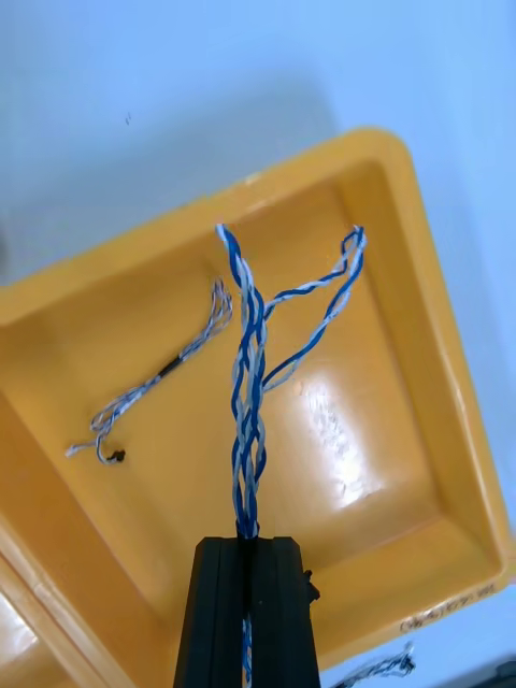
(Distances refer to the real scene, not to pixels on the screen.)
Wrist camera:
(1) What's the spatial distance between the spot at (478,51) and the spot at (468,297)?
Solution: roughly 16.6 centimeters
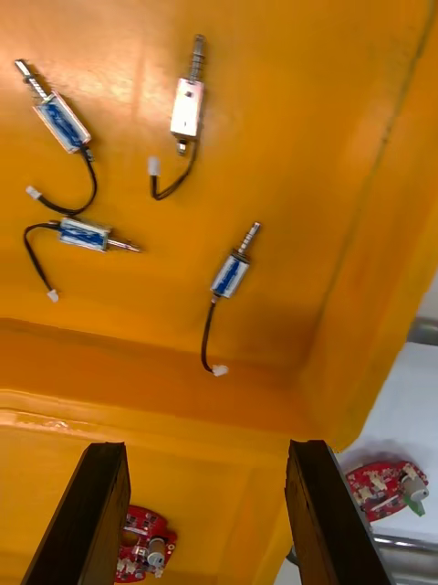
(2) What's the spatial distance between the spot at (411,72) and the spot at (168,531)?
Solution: roughly 41.7 centimeters
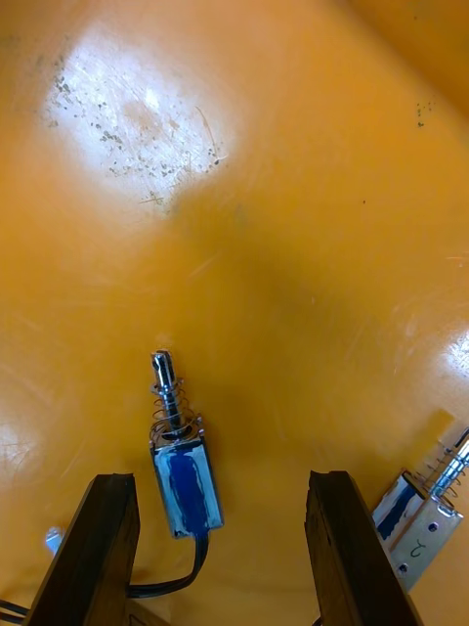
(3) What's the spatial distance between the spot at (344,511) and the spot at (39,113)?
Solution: roughly 12.6 centimeters
